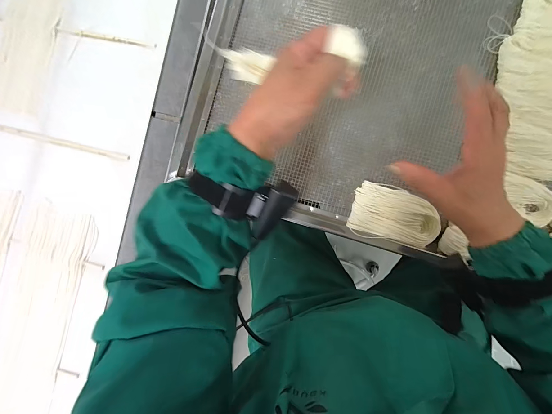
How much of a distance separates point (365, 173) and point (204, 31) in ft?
1.238

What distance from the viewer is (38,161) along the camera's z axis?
1.687 feet

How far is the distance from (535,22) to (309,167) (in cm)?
40.5

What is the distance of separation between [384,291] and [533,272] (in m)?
0.299

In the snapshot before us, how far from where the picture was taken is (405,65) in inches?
16.64

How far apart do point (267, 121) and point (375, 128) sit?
0.262m

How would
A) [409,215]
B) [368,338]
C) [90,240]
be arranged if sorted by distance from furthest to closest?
1. [90,240]
2. [409,215]
3. [368,338]

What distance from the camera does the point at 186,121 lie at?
1.576 ft

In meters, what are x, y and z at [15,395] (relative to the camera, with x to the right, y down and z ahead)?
(-0.452, 0.328, 0.506)

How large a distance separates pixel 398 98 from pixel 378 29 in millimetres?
124

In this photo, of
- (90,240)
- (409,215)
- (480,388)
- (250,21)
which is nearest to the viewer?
(480,388)

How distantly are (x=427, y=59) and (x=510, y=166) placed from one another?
218 mm

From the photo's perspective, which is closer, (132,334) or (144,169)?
(132,334)

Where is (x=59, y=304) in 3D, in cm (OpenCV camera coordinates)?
(-38.9, 17.5, 51.2)

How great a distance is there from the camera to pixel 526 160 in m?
0.396

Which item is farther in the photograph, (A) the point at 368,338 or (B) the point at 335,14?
(B) the point at 335,14

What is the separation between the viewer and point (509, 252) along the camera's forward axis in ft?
0.834

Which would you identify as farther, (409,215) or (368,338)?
(409,215)

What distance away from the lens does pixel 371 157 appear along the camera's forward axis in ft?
1.442

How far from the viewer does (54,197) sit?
1.698 ft

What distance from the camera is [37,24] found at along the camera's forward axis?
514 millimetres

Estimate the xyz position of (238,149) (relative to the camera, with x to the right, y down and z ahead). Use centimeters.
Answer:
(-3.5, -5.5, 25.2)

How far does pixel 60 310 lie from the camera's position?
1.679 ft
